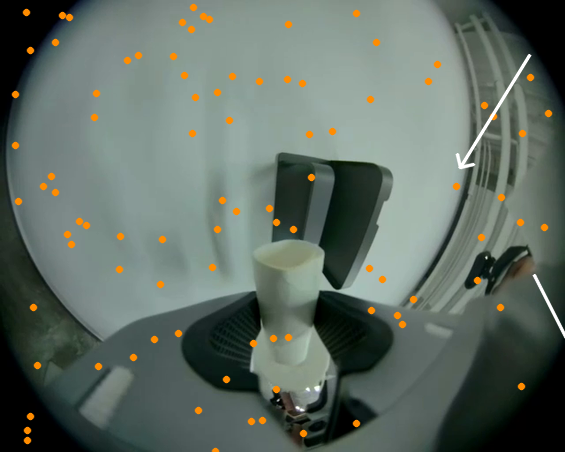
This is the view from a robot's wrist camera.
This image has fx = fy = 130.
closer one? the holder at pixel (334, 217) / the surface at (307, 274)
The surface at (307, 274)
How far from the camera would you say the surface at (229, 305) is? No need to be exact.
65 millimeters
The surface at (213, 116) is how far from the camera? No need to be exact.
121 millimeters
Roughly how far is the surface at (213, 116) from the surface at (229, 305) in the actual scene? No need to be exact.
191 millimeters
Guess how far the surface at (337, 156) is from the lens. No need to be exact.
170 millimeters
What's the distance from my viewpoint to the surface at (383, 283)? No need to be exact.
307 millimeters
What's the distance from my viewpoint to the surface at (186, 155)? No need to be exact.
131 millimeters
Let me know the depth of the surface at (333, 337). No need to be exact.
66 millimeters
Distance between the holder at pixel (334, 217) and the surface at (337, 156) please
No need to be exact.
88 millimeters
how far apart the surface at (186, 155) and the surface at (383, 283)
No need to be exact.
504 millimeters
